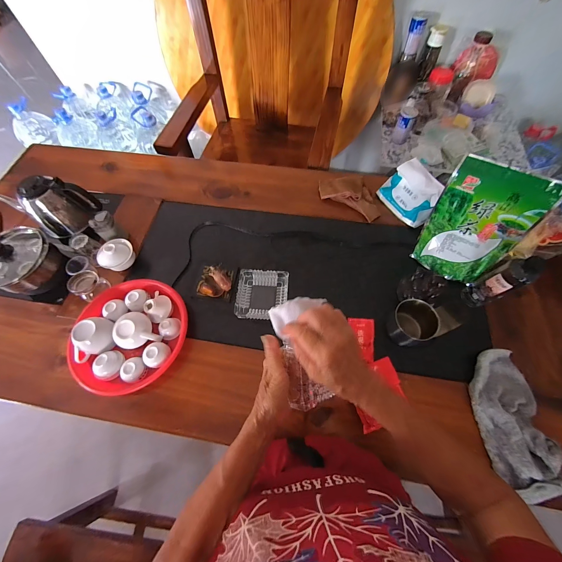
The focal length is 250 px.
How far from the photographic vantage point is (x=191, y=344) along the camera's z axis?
0.591m

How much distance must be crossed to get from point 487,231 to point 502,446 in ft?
1.369

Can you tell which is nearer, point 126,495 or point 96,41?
point 126,495

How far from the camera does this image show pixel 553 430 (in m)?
0.527

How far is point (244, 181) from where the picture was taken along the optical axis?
2.608ft

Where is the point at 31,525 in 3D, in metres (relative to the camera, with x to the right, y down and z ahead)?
(-0.711, 0.696, 0.717)

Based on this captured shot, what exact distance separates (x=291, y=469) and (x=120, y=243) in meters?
0.630

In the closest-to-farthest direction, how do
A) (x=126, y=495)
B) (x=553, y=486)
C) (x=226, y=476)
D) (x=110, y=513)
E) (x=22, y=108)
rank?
(x=226, y=476)
(x=553, y=486)
(x=110, y=513)
(x=126, y=495)
(x=22, y=108)

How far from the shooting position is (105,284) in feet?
2.123

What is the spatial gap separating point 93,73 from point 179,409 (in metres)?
2.280

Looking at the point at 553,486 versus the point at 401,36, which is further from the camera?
the point at 401,36

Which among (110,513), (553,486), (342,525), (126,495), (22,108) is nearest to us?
(342,525)

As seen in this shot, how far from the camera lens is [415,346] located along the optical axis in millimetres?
565

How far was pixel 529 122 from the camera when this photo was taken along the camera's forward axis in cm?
123.6

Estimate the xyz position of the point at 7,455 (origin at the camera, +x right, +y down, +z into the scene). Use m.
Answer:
(-1.165, 0.743, 1.075)

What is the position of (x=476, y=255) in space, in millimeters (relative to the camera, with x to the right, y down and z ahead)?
(445, -58, 574)

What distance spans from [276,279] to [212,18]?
4.538 ft

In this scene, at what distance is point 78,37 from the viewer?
5.197 ft

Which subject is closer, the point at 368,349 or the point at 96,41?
the point at 368,349

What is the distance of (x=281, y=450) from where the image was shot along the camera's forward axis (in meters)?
0.414

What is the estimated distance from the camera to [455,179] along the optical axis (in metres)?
0.519

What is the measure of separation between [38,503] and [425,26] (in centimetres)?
251.9

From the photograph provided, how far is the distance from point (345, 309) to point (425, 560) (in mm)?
459
